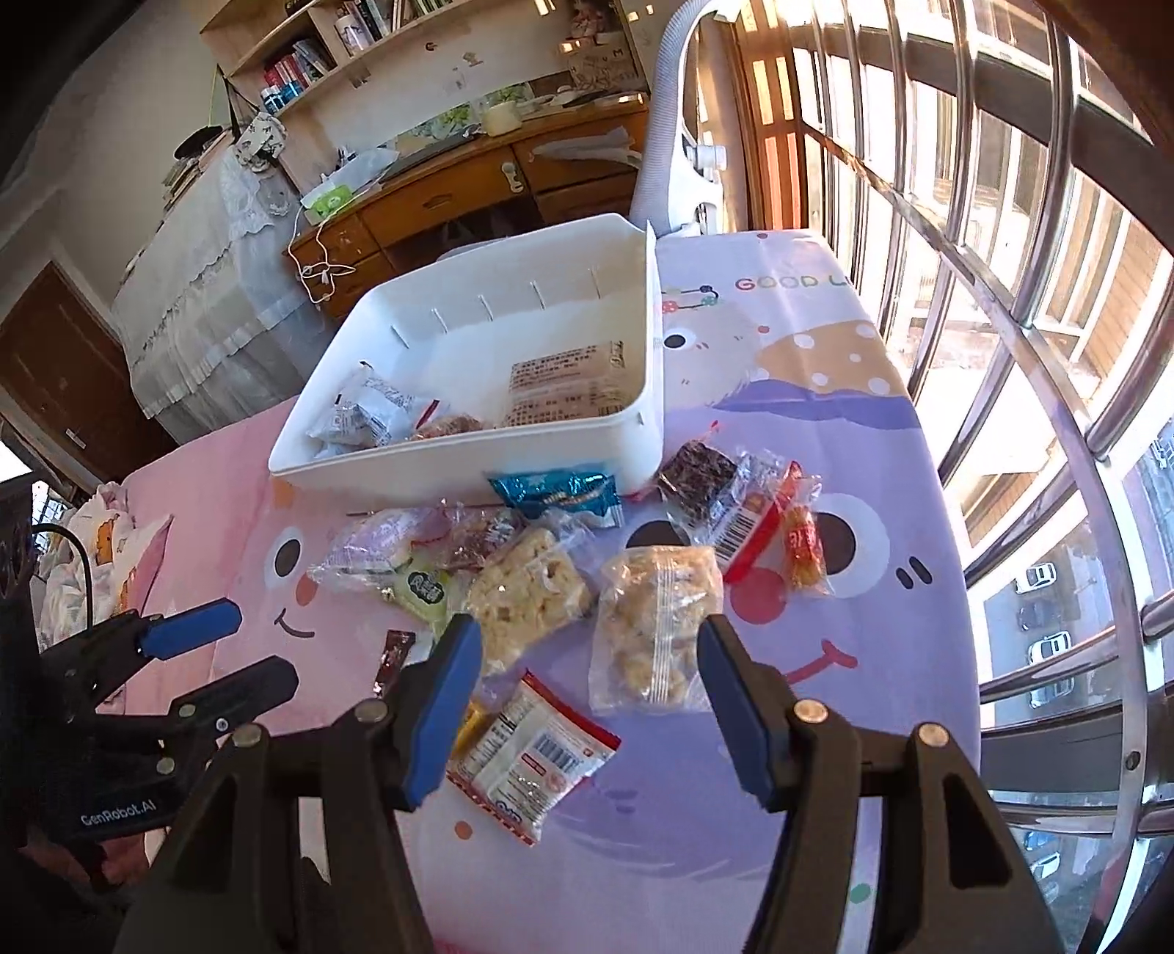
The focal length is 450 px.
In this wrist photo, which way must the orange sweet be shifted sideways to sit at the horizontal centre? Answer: Left
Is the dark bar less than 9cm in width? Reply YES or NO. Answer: YES
